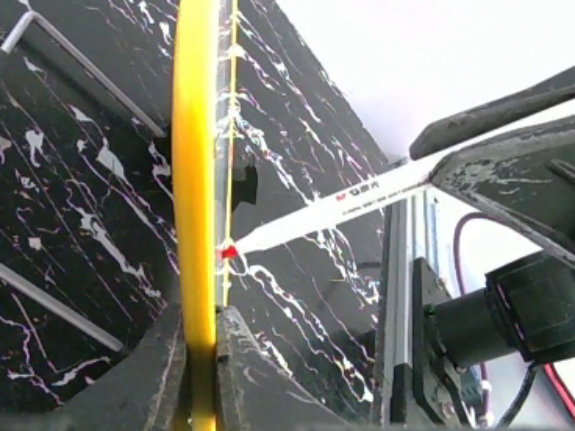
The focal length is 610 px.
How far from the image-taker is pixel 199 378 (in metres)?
0.118

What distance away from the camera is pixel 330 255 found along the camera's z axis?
1.634 ft

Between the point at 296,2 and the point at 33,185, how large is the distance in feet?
1.762

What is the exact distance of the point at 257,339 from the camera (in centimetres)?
34.6

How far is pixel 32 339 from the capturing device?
8.82 inches

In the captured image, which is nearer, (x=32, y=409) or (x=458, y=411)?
(x=32, y=409)

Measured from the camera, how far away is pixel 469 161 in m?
0.202

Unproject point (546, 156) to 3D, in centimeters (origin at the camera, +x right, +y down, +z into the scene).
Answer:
(8.2, -1.9, 20.8)

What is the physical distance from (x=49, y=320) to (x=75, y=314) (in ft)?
0.047

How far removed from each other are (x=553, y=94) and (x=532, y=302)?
0.339 metres

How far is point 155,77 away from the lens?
0.393 metres

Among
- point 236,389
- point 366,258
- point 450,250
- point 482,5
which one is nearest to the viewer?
point 236,389

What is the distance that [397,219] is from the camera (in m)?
0.676

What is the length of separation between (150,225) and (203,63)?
24.1 cm

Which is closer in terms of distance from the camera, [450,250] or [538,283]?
[538,283]

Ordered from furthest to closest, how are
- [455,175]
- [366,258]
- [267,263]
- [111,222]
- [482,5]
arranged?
1. [482,5]
2. [366,258]
3. [267,263]
4. [111,222]
5. [455,175]

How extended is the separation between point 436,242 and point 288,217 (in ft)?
1.884

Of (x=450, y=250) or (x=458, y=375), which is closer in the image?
(x=458, y=375)

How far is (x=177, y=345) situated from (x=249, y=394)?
0.092 ft

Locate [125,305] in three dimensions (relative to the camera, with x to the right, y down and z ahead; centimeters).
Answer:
(-7.5, 4.2, 27.6)

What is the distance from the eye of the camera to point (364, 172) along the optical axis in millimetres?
665

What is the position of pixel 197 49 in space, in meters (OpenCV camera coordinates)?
(-0.013, -0.024, 0.088)

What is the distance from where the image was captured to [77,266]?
0.858 feet
